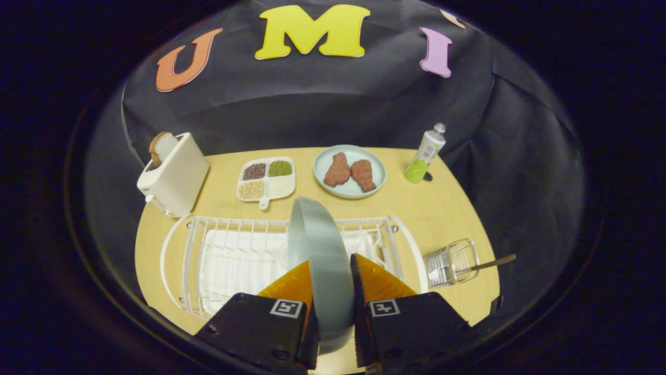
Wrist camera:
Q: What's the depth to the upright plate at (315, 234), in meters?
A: approximately 0.113 meters
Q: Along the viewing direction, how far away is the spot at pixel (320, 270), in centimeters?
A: approximately 9.3 centimeters
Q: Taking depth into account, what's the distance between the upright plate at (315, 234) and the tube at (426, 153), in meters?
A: approximately 0.401 meters
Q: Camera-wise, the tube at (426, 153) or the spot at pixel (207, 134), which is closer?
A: the tube at (426, 153)
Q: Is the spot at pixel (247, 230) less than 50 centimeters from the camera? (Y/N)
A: Y
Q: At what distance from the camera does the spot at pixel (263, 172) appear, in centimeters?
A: approximately 46.0 centimeters
